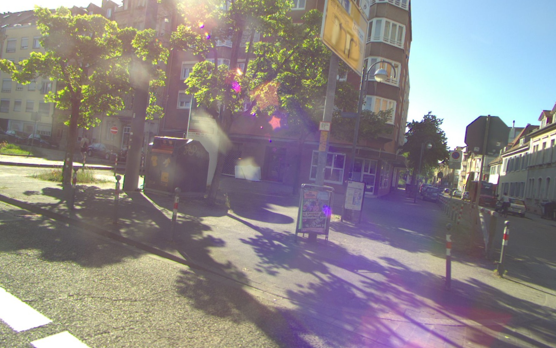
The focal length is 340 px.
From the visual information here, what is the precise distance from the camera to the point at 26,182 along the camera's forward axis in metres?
10.7

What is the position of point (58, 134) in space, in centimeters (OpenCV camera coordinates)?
(-2768, -482, 4360)

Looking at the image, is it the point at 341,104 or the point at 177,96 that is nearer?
the point at 341,104

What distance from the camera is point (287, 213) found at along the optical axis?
10.9m

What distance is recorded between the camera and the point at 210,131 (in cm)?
1389

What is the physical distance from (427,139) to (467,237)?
2321 cm

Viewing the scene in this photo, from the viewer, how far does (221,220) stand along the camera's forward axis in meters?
8.44

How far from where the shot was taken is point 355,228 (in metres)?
9.89

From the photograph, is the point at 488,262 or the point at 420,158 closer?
the point at 488,262

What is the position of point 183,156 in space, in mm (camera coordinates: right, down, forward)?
(-2889, -510, 10464)

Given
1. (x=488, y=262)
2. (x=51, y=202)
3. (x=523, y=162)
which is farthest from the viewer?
(x=523, y=162)

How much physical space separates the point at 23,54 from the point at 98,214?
52.9 metres

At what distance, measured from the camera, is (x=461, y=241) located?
10.3 metres

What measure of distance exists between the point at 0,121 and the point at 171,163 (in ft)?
179

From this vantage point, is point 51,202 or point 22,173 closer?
point 51,202

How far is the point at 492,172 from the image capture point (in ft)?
185

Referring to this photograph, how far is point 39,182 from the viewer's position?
11.2 metres

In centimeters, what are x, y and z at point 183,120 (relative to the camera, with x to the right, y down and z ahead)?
(-888, -486, 3219)

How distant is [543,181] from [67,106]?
39.2m

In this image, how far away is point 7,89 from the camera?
48817mm

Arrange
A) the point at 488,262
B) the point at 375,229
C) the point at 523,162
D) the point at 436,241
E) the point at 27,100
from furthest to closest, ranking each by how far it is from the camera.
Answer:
the point at 27,100 → the point at 523,162 → the point at 375,229 → the point at 436,241 → the point at 488,262

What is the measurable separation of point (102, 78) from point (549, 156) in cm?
3758

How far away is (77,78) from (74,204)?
5.94 meters
